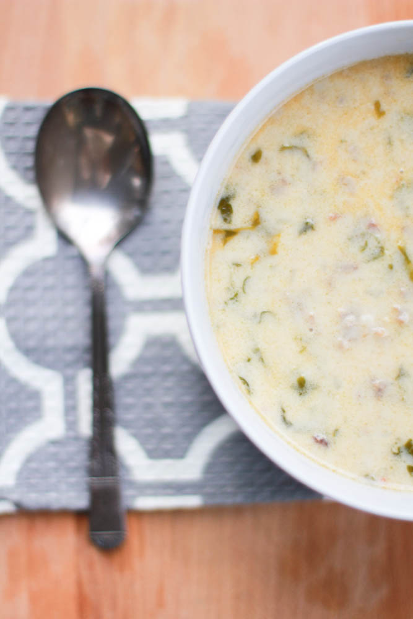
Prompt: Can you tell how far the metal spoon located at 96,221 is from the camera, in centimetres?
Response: I'd say 34.6 cm.

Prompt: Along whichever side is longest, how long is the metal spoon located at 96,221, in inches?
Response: 6.8 in end to end.

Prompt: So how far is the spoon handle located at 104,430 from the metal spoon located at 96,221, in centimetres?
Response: Around 7.9 cm, point to point.

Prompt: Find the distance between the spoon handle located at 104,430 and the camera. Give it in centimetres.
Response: The spoon handle located at 104,430 sits about 33.8 cm away.

